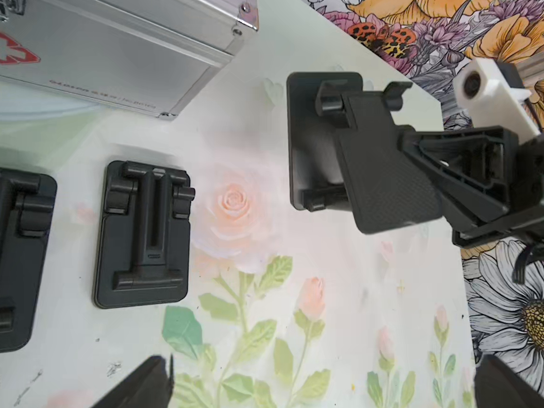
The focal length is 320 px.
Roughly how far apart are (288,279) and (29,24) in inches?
11.98

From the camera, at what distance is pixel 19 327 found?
0.245 m

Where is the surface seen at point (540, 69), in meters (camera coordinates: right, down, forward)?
(0.597, -0.282, 0.610)

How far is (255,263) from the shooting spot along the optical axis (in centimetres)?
37.2

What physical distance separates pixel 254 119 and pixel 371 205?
24.6 centimetres

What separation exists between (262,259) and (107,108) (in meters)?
0.206

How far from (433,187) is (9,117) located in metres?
0.319

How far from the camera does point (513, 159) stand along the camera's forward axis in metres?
0.195

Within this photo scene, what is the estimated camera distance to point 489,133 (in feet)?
0.672

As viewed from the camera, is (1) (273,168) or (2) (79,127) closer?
(2) (79,127)

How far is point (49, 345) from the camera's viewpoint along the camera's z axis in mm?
266

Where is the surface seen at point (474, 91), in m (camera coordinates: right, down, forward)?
(0.175, -0.092, 0.248)

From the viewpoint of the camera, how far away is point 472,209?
0.654ft

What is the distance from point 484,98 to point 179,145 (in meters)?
0.291

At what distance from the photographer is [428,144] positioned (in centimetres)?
21.5

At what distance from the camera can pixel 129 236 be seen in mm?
292

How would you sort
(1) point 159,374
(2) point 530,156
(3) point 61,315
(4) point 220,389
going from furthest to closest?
(4) point 220,389, (3) point 61,315, (2) point 530,156, (1) point 159,374

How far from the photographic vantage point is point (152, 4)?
0.645 ft

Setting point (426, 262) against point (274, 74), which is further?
point (426, 262)

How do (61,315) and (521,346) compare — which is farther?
(521,346)

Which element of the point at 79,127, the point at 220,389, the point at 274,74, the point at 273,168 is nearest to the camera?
the point at 79,127

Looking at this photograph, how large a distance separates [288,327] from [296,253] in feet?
0.269

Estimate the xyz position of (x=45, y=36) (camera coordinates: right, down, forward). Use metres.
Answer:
(-0.138, -0.099, 0.224)
